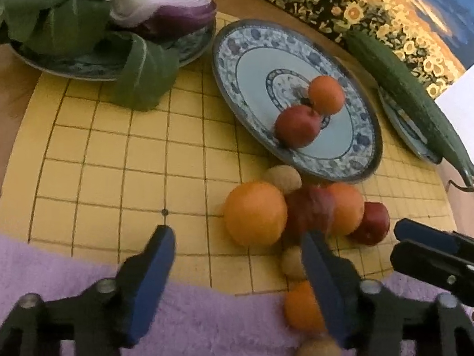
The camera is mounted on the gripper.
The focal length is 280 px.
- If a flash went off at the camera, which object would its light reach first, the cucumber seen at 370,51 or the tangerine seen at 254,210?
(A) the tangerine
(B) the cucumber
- A
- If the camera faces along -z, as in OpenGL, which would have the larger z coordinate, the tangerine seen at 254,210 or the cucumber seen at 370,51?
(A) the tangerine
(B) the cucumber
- A
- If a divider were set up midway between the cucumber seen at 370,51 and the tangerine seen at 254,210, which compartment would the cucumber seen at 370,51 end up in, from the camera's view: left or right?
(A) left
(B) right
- B
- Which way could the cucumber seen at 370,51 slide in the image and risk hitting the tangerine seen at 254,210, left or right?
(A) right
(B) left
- B
